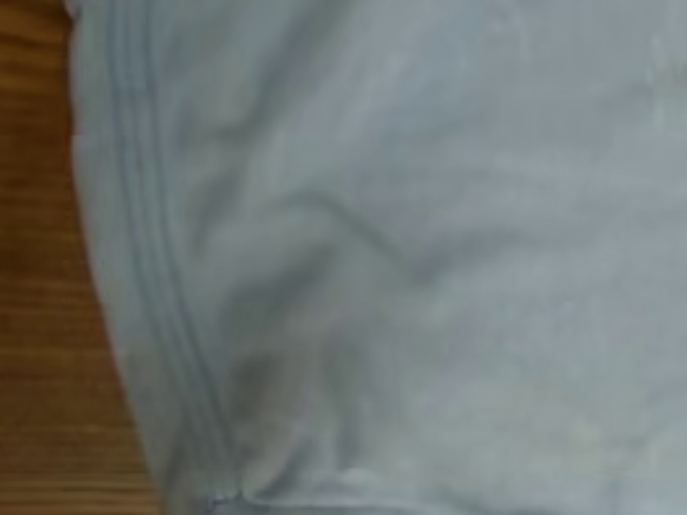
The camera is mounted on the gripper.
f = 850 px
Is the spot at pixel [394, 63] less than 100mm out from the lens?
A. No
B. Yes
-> A
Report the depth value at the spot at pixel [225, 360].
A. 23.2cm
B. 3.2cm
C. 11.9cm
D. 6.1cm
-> A
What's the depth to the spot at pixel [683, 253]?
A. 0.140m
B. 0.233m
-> B
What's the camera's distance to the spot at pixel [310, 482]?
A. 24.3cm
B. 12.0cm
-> A
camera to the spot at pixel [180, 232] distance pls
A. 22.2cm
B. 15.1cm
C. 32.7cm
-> A
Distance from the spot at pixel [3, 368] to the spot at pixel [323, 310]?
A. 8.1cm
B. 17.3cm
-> A
